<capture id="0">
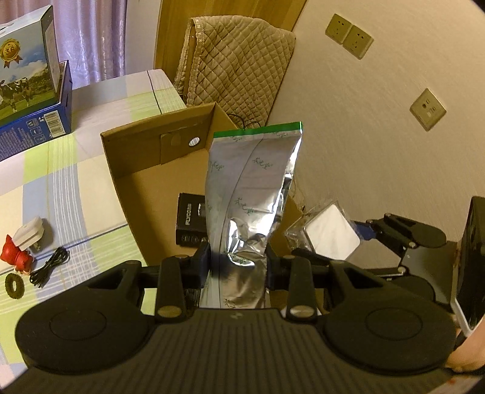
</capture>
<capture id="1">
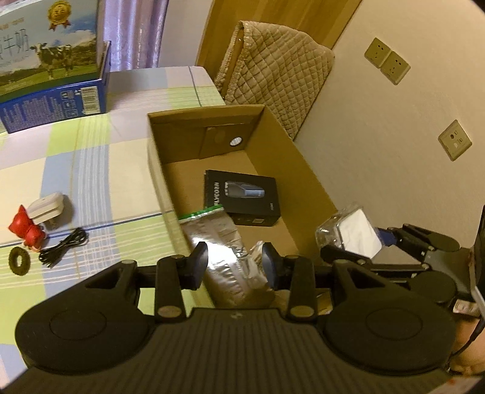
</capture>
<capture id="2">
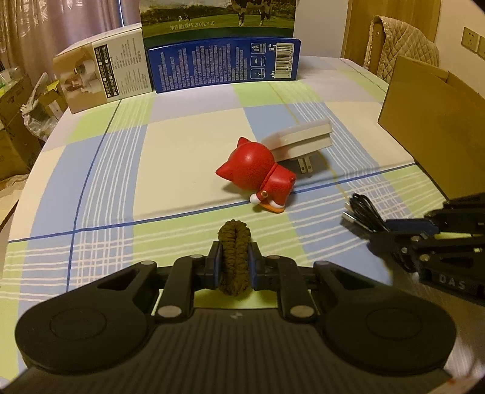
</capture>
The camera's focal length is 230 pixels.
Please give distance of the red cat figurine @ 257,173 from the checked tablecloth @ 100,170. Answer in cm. Around 19.1cm.
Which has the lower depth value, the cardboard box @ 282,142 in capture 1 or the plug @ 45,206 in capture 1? Pretty sure it's the plug.
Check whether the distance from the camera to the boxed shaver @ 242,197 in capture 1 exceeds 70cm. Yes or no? No
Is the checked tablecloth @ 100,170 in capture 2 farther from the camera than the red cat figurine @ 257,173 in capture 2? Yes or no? Yes
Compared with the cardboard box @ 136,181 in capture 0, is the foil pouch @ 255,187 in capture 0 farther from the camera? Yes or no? No
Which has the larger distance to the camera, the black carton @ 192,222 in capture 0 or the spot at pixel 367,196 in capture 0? The spot at pixel 367,196 in capture 0, it's more distant.
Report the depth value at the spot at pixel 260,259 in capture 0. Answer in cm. It's 12.4cm away.
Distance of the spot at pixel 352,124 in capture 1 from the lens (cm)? 70.3cm.
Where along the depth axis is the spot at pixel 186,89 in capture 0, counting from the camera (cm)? Roughly 65.5cm.
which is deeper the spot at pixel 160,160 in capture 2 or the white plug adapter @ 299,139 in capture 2 Farther: the spot at pixel 160,160 in capture 2
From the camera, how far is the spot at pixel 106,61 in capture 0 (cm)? Somewhere near 105.5cm.
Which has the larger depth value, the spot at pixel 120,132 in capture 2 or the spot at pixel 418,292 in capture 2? Looks like the spot at pixel 120,132 in capture 2.
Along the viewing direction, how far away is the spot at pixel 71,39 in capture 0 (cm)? About 80.1cm.
